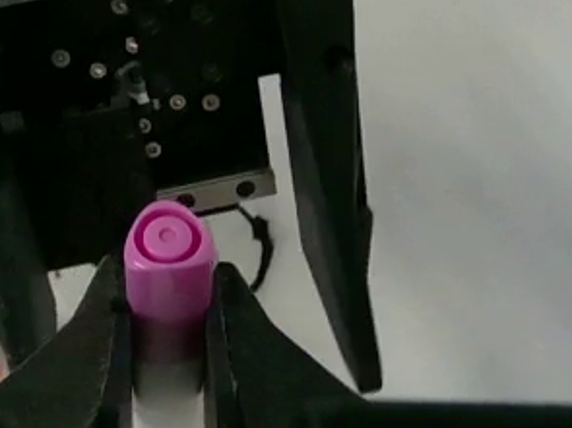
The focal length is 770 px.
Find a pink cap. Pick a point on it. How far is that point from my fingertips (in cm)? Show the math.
Where the fingertips would meet: at (172, 273), depth ≈ 14.9 cm
Pink cap: at (169, 248), depth ≈ 10.9 cm
Forward = object depth - fingertip depth = 10.9 - 14.9 = -4.0 cm
Right of the fingertips ≈ 0.0 cm
Down from the fingertips ≈ -0.9 cm
Total distance = sqrt(forward^2 + right^2 + down^2) = sqrt((-4.0)^2 + 0.0^2 + (-0.9)^2) = 4.1 cm
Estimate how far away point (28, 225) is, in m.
0.209
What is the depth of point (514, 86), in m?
0.585
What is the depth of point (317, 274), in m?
0.191
